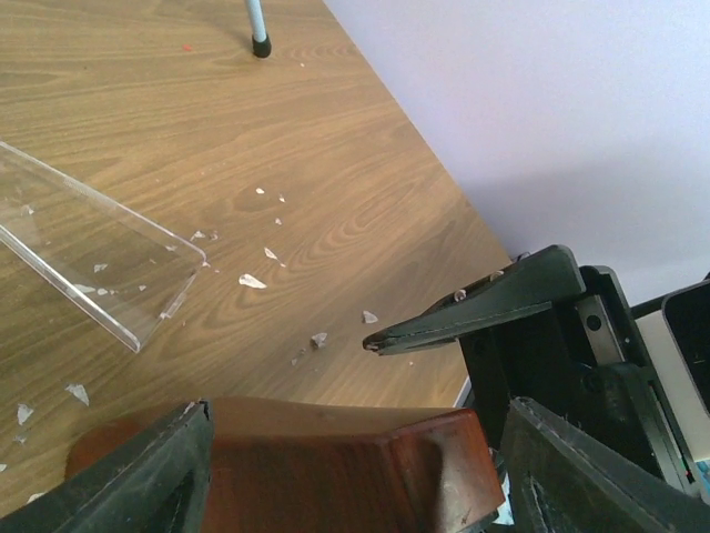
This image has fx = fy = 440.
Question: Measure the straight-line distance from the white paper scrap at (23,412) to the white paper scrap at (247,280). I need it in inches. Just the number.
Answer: 6.2

